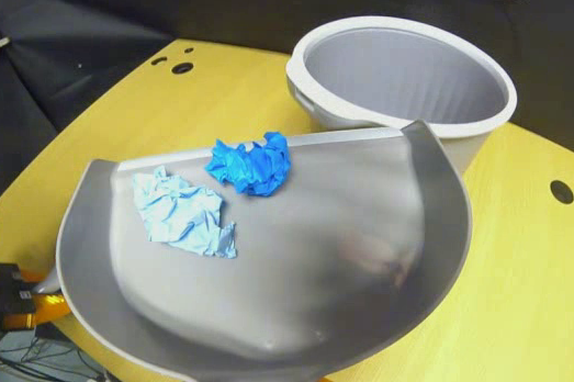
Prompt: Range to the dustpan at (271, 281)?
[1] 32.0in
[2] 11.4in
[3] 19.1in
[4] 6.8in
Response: 4

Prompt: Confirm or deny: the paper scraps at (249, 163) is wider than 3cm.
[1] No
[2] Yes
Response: 2

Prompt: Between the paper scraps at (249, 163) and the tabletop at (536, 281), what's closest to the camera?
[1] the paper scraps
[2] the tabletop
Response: 1

